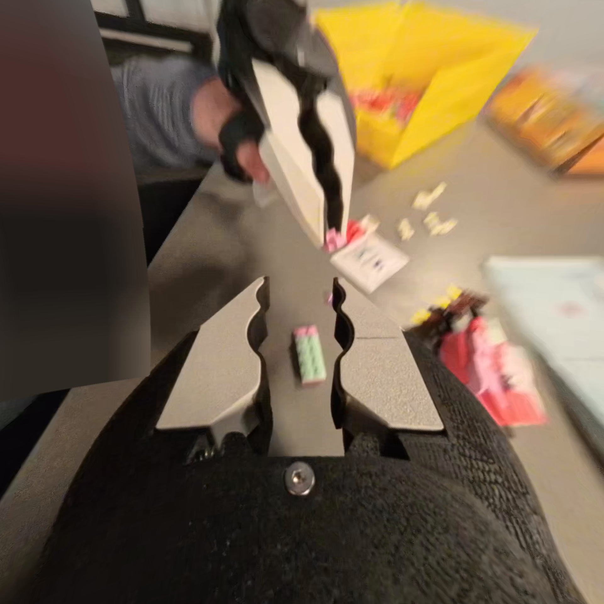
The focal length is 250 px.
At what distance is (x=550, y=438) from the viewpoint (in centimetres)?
16.5

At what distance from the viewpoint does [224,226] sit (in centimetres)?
25.0

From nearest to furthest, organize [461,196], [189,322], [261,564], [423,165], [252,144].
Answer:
[261,564]
[252,144]
[189,322]
[461,196]
[423,165]

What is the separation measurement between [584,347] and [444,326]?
111 millimetres

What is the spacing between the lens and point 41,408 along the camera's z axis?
23.0 centimetres

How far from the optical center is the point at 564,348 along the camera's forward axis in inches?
7.74

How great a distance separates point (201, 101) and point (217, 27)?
0.05 metres

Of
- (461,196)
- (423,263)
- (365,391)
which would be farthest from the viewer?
(461,196)

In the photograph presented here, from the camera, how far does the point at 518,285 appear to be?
23.3 cm

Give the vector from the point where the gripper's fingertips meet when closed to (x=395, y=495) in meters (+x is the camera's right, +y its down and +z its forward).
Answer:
(0.018, 0.050, -0.106)

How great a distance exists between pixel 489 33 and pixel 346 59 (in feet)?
0.69

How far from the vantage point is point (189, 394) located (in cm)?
7.1

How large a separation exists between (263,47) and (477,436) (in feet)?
0.65

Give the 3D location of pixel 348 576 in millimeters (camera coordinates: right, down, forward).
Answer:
(7, 42, 39)

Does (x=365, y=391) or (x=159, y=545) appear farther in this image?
(x=365, y=391)

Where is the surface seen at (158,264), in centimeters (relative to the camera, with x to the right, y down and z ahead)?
(-12.4, -3.2, 21.9)

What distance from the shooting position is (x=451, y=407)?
6.7 centimetres

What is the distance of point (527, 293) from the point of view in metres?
0.23

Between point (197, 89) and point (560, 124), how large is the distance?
18.50 inches

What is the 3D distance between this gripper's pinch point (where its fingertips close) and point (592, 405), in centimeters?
20.6

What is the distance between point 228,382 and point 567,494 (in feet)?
0.69

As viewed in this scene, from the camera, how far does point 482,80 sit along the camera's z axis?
33.8 centimetres

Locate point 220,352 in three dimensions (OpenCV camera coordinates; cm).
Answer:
(-2.7, 1.7, 8.5)

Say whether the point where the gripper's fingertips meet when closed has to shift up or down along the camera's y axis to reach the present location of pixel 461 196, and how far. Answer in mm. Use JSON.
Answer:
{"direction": "up", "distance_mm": 114}

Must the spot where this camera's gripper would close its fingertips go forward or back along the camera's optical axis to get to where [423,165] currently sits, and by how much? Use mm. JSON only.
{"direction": "forward", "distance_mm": 187}

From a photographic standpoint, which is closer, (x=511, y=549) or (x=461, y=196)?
(x=511, y=549)
